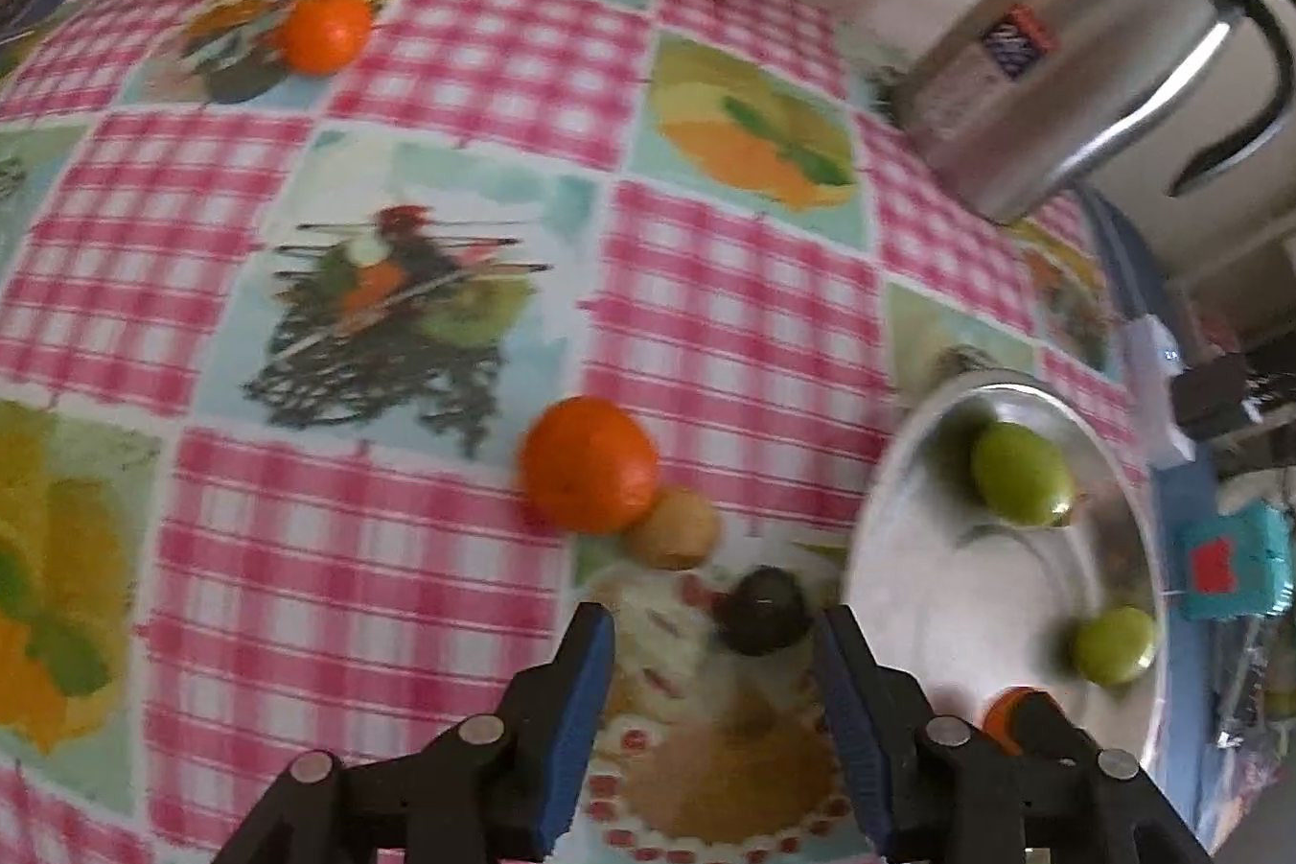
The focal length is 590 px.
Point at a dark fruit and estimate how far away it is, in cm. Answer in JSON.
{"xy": [761, 611], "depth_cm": 16.1}
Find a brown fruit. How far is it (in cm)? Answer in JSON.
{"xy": [673, 527], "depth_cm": 15.5}
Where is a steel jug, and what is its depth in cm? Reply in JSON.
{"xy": [1080, 76], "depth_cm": 20.8}
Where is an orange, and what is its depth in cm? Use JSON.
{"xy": [588, 465], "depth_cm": 14.0}
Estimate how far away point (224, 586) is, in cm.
11.6
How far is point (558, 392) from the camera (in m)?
0.172
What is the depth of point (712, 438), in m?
0.190
